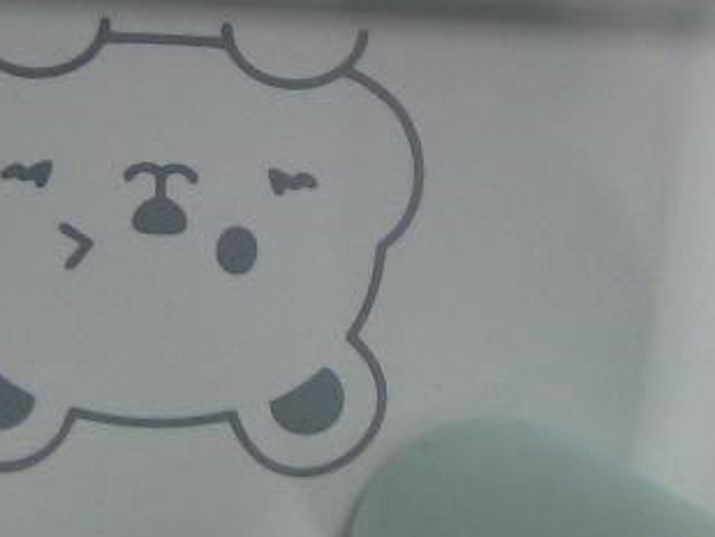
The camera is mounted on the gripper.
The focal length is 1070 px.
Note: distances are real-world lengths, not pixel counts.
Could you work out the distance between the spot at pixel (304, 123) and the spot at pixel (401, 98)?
Approx. 20 mm.
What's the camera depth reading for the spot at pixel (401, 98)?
Approx. 208 mm.
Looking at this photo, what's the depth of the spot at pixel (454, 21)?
Approx. 207 mm.
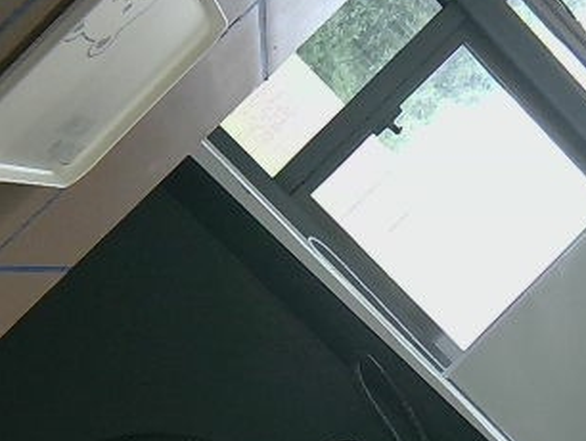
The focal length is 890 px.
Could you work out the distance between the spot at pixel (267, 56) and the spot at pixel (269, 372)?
Approx. 1019 mm.
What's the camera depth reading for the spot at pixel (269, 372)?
Approx. 2072 mm.
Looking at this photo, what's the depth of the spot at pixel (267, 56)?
Approx. 1229 mm.
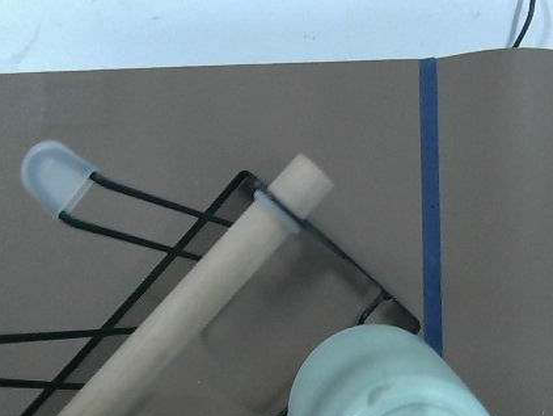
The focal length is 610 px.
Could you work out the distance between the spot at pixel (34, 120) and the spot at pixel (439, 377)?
Approx. 297 mm.
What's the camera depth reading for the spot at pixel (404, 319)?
Approx. 336 mm.
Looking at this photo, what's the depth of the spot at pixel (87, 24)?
Approx. 509 mm.
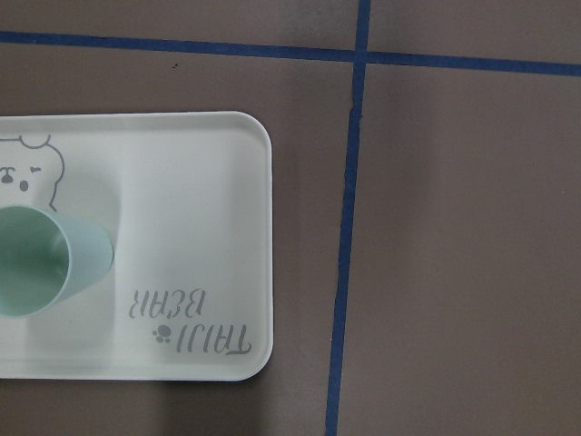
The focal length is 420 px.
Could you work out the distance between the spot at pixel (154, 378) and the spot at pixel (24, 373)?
Approx. 113 mm.
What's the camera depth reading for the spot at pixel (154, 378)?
Approx. 349 mm.
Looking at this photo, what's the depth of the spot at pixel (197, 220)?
Approx. 357 mm.
